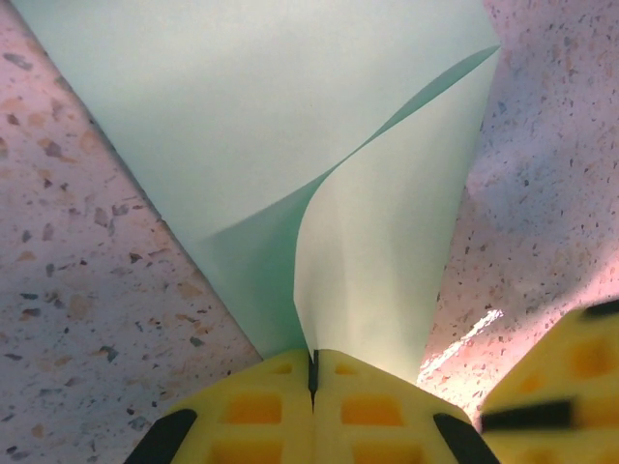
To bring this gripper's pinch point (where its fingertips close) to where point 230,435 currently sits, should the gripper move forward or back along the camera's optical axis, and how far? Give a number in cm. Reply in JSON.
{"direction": "back", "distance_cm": 3.7}

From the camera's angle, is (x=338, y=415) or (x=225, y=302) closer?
(x=338, y=415)

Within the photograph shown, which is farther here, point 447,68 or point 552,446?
point 447,68

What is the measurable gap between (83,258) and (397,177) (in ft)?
0.240

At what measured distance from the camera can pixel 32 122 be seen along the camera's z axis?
0.065m

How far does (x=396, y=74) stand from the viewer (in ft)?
0.303

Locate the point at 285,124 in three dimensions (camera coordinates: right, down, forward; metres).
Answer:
(-0.005, -0.024, 0.083)

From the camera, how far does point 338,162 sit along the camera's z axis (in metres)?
0.090

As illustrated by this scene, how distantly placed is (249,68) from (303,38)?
14mm

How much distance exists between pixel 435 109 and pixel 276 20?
0.046m

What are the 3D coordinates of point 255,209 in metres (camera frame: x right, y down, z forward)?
(-0.012, -0.005, 0.083)

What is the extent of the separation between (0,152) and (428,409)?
0.278ft

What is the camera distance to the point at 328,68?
85 millimetres

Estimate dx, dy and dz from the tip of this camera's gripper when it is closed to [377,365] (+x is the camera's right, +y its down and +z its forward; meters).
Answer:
(0.018, 0.003, 0.011)

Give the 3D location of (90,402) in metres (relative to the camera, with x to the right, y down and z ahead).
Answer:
(-0.045, 0.035, 0.076)

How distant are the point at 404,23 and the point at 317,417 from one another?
8.9 cm

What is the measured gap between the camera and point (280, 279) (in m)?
0.088

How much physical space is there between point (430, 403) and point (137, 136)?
72 mm

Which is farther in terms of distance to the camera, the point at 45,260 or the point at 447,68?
the point at 447,68

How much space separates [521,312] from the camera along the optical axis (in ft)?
0.416

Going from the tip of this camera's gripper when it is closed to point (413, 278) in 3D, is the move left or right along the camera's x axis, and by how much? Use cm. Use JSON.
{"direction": "right", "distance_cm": 2.8}

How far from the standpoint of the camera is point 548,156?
0.120m

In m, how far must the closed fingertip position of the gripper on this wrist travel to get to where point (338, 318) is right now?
0.014

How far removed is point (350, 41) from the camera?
86 millimetres

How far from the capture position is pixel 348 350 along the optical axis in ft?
0.324
